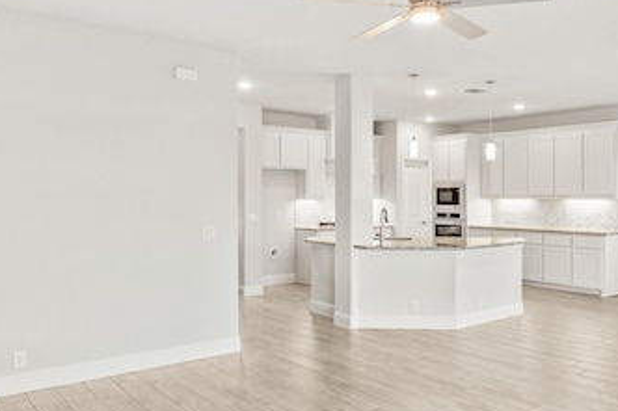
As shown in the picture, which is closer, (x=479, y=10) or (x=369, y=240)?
(x=479, y=10)

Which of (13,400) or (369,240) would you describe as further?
(369,240)

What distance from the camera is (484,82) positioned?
687 centimetres

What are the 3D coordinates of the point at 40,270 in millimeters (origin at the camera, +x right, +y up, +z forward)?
(-1946, -476, 4736)

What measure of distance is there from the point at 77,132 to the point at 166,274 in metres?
1.34

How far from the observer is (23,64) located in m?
4.64

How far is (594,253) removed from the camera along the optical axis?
807 centimetres

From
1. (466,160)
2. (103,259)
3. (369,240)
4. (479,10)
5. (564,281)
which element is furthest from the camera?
(466,160)

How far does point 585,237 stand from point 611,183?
2.88 feet

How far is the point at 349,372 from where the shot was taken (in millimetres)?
4883

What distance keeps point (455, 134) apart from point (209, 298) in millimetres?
6329

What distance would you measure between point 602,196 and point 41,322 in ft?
23.8

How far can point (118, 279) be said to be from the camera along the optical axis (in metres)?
5.06

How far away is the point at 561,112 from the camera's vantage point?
9.18 m

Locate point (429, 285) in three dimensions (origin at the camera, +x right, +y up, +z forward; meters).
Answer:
(1.32, -0.87, 6.38)

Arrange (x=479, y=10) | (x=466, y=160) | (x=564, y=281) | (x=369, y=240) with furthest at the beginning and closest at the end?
(x=466, y=160) > (x=564, y=281) > (x=369, y=240) > (x=479, y=10)

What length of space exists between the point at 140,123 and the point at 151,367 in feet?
6.62

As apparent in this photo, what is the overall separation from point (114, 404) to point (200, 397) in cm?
56

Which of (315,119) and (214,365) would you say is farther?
(315,119)

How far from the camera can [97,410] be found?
14.0ft

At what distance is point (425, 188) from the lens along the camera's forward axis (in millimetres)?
10421

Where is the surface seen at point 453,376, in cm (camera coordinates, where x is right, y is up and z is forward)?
(116, -137, 467)

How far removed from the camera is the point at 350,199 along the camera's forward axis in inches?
256
